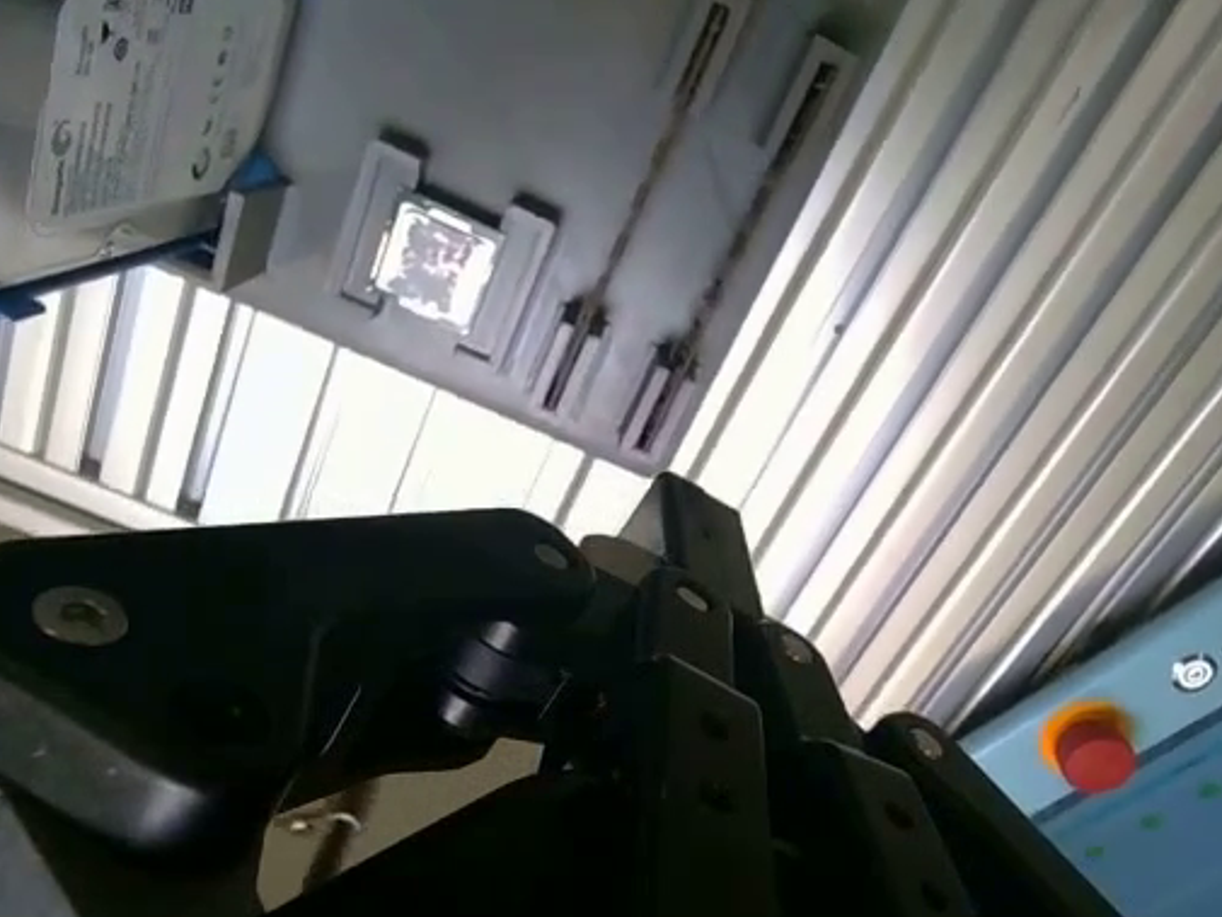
A grasp on the processor chip requires a jaw opening of about 0.036 m.
Of the processor chip and the hard drive, nearest the camera position is the hard drive.
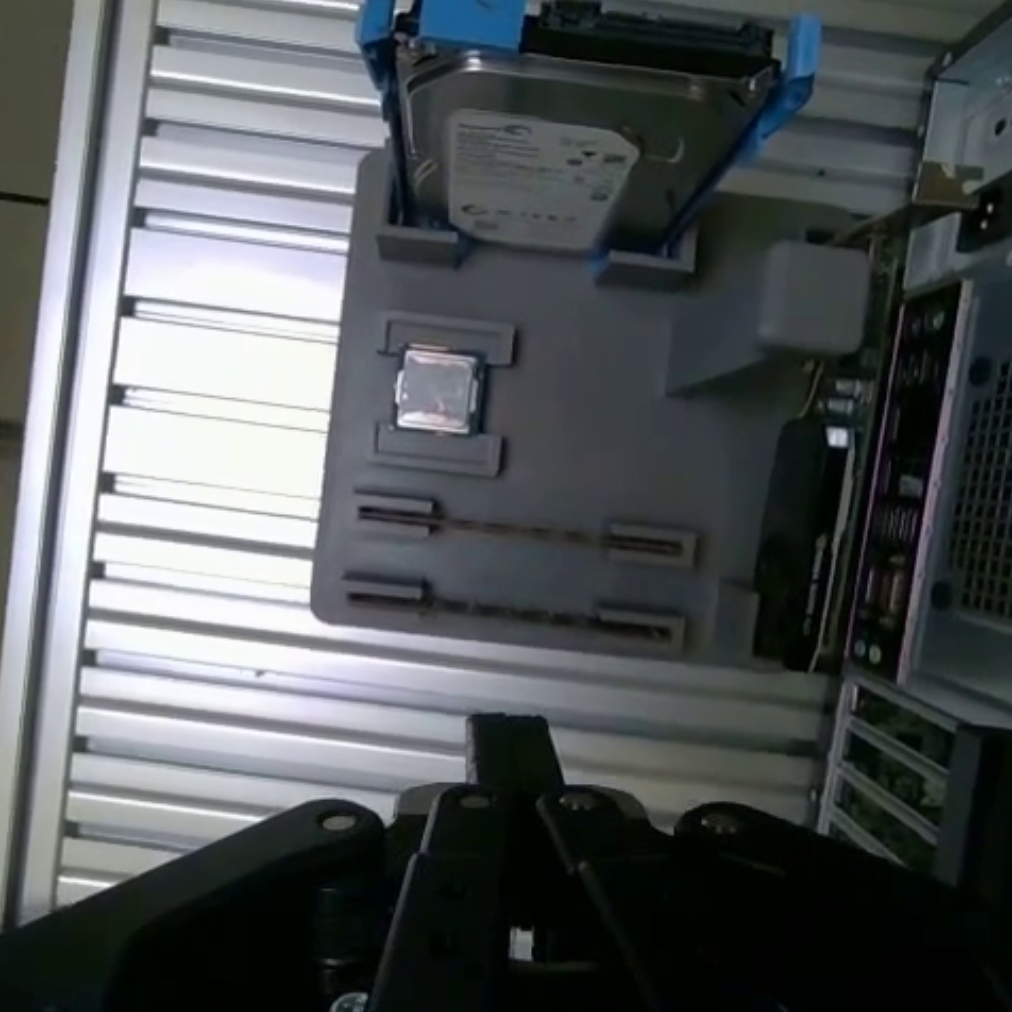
Of the processor chip at (439,381) and the hard drive, nearest the camera position is the hard drive.
